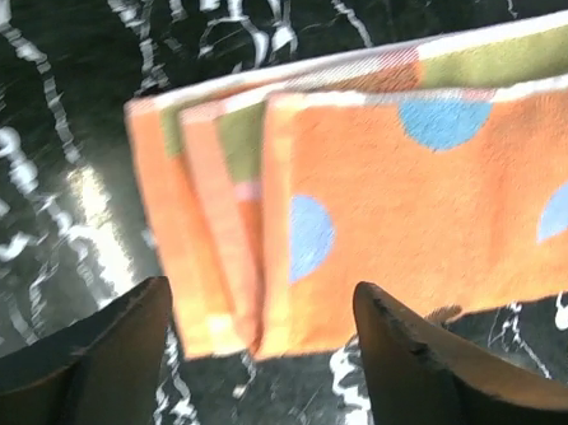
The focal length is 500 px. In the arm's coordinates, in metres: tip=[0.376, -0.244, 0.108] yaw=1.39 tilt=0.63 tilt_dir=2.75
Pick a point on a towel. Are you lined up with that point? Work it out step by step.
Towel: pixel (213, 243)
Where the gripper would land if lowered straight down: (237, 228)
Error right in the picture ≈ -0.011 m
Error up in the picture ≈ -0.007 m
Picture right, in the arm's axes = (cos(yaw), sin(yaw)) = (cos(1.39), sin(1.39)) = (0.180, 0.984)
Picture up, in the arm's axes = (-sin(yaw), cos(yaw)) = (-0.984, 0.180)
Move = error right · picture right + error up · picture up = -0.011 · (0.180, 0.984) + (-0.007) · (-0.984, 0.180) = (0.005, -0.012) m
Goal = tip + move = (0.376, -0.244) + (0.005, -0.012) = (0.381, -0.256) m
Length of the move = √(0.005² + (-0.012)²) = 0.013 m
Lined up (within 0.02 m)? 0.013 < 0.02, so yes
